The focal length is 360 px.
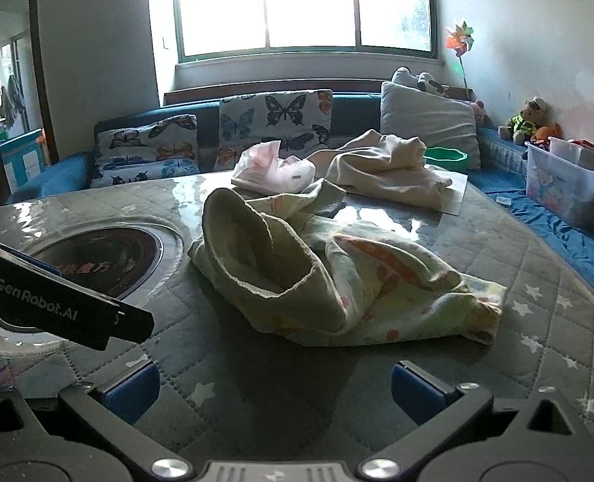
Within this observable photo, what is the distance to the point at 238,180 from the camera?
581 millimetres

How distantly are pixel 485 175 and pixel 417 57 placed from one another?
145.5 centimetres

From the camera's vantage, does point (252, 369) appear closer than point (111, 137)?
Yes

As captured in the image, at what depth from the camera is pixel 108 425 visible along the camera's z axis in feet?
0.20

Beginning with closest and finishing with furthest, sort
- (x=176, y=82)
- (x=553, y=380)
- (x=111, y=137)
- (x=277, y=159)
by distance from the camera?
(x=553, y=380) → (x=277, y=159) → (x=111, y=137) → (x=176, y=82)

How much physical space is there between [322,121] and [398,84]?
515mm

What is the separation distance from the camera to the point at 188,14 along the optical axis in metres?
2.29

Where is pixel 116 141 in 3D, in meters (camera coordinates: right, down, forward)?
(-0.986, -0.573, 1.764)

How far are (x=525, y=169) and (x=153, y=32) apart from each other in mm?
2146

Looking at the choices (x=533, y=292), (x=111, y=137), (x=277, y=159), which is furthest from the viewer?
(x=111, y=137)

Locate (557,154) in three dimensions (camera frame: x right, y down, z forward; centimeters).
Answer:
(109.5, -39.4, 119.1)

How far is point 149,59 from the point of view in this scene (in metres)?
1.81

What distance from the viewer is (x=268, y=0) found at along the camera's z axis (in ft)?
7.59

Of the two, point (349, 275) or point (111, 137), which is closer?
point (349, 275)

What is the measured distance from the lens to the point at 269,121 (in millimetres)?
1819

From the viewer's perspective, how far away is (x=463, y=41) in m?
1.81

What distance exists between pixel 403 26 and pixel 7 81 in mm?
4040

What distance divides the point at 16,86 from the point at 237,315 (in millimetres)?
4475

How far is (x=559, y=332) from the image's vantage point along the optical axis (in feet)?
0.83

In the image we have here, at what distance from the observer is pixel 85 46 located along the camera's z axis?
65.91 inches

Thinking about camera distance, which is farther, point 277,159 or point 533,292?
point 277,159

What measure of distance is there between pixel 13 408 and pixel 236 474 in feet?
0.19

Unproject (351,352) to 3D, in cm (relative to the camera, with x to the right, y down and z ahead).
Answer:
(4.1, 8.1, 25.2)
